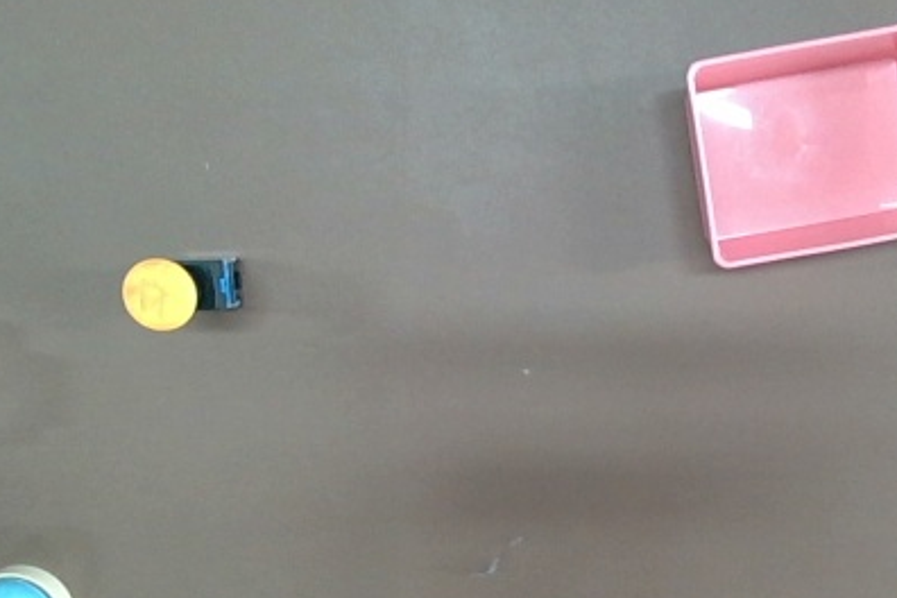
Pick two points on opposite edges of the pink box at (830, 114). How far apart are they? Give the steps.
Actual size ≈ 11.4 cm
Endpoints: (817, 41), (854, 246)
Size in the image = √((854 - 817)² + (246 - 41)²) = 208 px
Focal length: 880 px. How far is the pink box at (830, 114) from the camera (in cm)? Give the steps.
Depth = focal length × actual size / size in the image = 880 × 11.4 / 208 = 48.2 cm
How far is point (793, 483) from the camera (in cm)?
57.3
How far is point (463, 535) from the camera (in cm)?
57.7
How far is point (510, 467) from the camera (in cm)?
56.8
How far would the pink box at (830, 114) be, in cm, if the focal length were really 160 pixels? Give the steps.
Depth = focal length × actual size / size in the image = 160 × 11.4 / 208 = 8.8 cm
